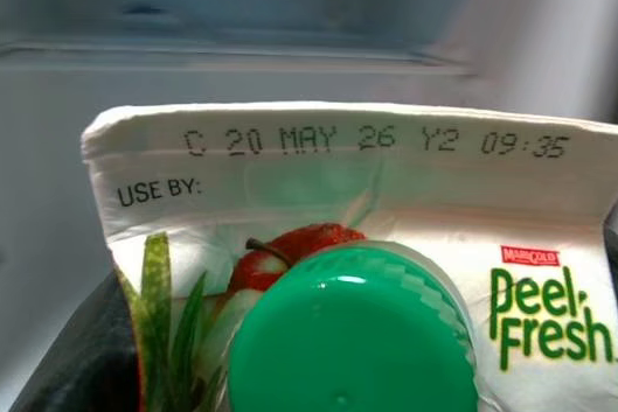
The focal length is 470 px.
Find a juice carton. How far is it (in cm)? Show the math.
Position in the image: (362, 274)
Edges: (118, 276), (609, 276)
Apparent size = 609 - 118 = 491 px
Actual size ~ 6.7 cm
Distance from the camera = focal length * actual size / apparent size = 470 * 6.7 / 491 = 6.4 cm
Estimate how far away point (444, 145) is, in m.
0.066
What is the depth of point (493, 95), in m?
0.363
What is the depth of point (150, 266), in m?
0.063
